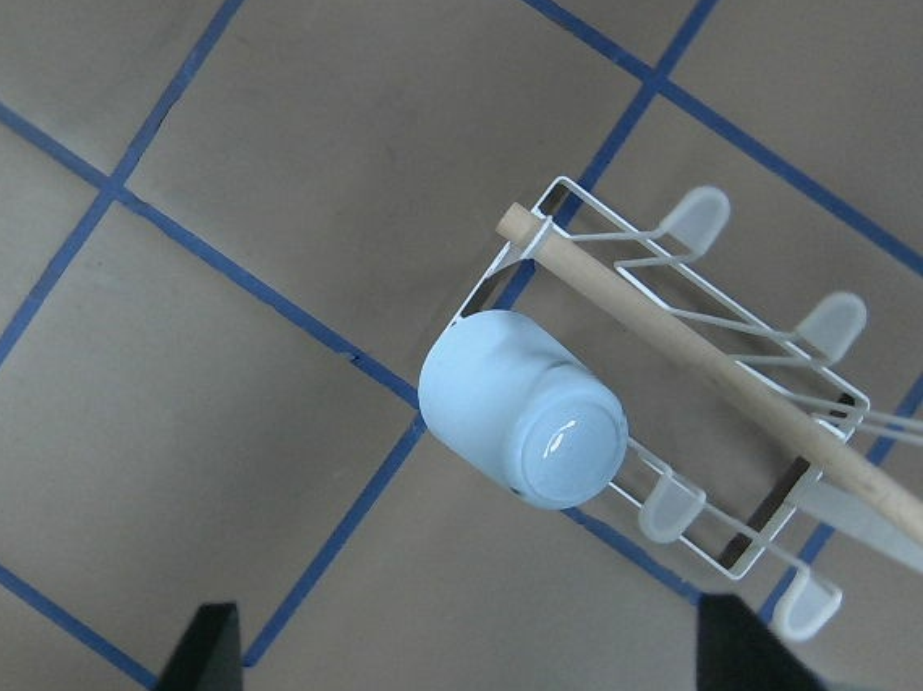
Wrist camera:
Q: How far laterally do the gripper fingers have to travel to be aligned with the wooden dowel?
A: Right: 44 millimeters.
Q: Question for the scene: gripper goes 190 millimeters ahead in its facing direction — is the wooden dowel still beyond it? Return a boolean.
A: False
Q: Measure how far the wooden dowel sits above or below the gripper's centerline in the wrist view.
A: Up: 77 millimeters.
